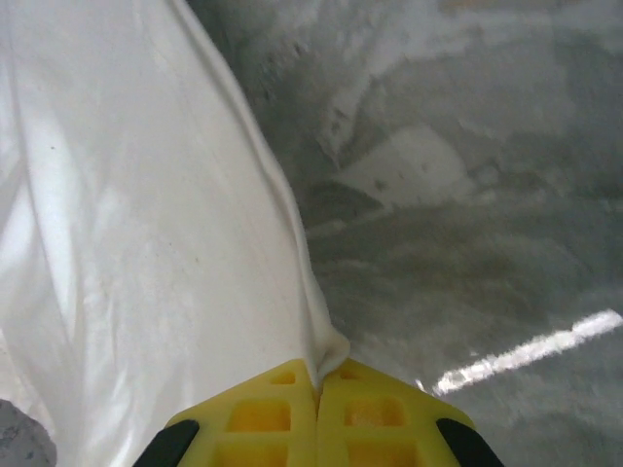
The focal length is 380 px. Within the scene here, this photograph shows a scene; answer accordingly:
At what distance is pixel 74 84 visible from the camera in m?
0.172

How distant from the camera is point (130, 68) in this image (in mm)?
144

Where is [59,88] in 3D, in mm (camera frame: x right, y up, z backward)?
(-122, 70, -181)

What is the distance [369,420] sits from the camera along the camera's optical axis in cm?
7.3

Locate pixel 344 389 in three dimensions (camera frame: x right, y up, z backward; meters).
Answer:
(0.006, -0.031, -0.074)

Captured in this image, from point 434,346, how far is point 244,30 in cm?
10.6

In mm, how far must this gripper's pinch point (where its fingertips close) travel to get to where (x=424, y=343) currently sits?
36

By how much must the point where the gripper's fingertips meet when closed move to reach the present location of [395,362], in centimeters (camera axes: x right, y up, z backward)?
(2.5, -0.5, -2.6)

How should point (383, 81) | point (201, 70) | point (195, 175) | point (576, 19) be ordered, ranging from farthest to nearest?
1. point (195, 175)
2. point (201, 70)
3. point (383, 81)
4. point (576, 19)

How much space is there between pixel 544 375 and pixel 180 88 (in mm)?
139

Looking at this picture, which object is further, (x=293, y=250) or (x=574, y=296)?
(x=293, y=250)

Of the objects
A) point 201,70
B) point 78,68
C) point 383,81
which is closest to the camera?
point 383,81

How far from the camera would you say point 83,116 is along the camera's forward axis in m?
0.179

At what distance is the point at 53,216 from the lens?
9.45 inches

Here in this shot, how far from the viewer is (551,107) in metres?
0.073

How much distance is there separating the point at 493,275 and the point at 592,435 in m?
0.045

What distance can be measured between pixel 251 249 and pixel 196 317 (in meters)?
0.065

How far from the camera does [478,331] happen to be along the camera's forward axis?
0.099 metres

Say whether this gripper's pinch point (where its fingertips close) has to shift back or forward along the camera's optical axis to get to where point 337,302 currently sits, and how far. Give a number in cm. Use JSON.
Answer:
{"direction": "forward", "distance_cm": 3.2}

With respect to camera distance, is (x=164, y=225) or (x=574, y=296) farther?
(x=164, y=225)

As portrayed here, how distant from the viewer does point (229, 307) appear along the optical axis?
16.5cm

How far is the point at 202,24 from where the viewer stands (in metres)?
0.115

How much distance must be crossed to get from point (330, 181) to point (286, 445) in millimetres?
71

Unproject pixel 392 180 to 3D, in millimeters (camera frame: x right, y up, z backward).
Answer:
(21, 14, -98)

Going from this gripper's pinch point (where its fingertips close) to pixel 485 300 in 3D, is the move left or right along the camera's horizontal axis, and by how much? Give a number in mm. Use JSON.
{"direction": "right", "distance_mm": 42}

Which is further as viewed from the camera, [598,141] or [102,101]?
[102,101]

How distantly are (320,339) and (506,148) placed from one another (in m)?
0.059
